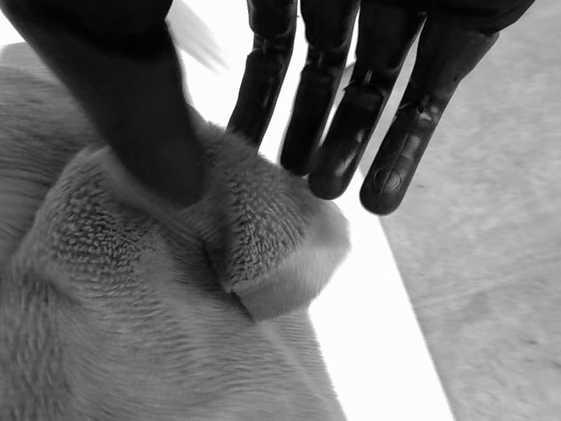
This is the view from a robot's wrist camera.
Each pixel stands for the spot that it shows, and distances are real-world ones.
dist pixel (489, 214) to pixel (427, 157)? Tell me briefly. Straight line: 15.9 cm.
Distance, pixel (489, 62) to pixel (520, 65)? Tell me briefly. Roughly 5.3 cm.
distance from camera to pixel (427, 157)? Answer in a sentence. It's roughly 68.6 cm from the lens.
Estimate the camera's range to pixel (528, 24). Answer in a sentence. Its depth is about 64.1 cm.
